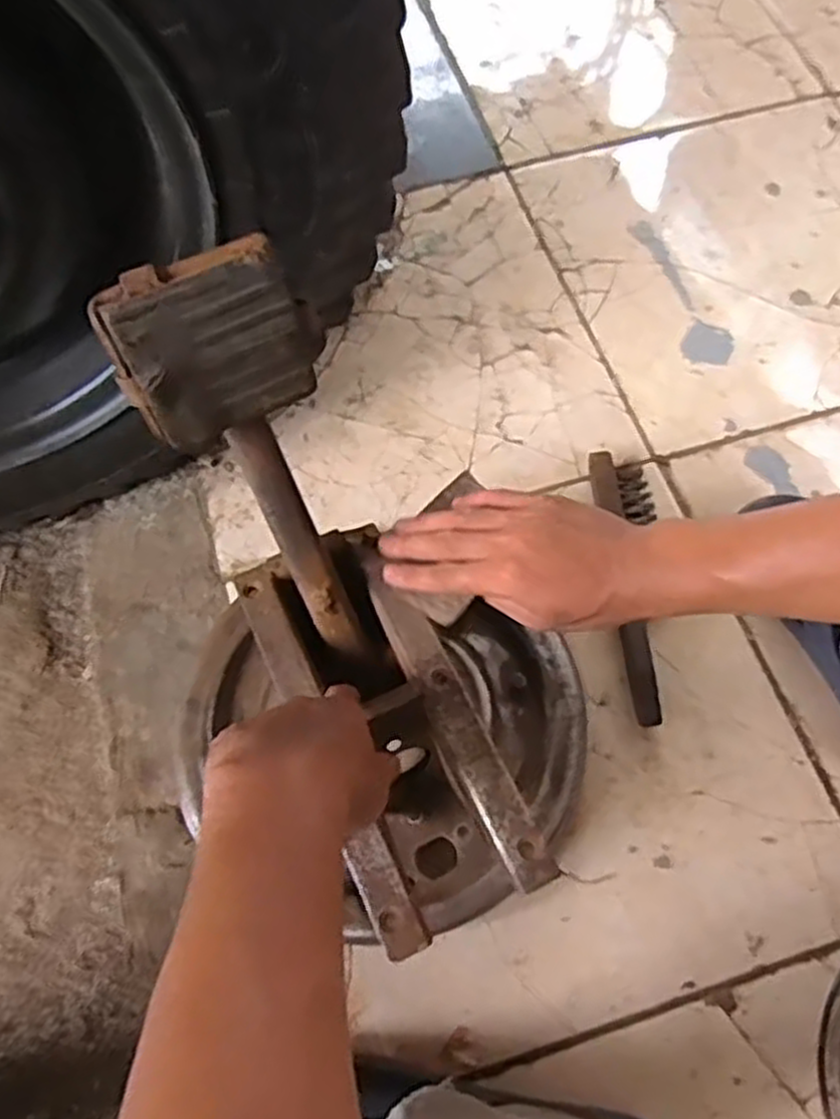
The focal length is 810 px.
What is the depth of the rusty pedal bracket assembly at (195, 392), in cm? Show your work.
Edge pixels: (121, 276), (428, 944)
Real size ≈ 38.2 cm
Size in pixels = √((428 - 121)² + (944 - 276)²) = 735 px
Depth = focal length · real size / size in pixels = 810 · 38.2 / 735 = 42.1 cm
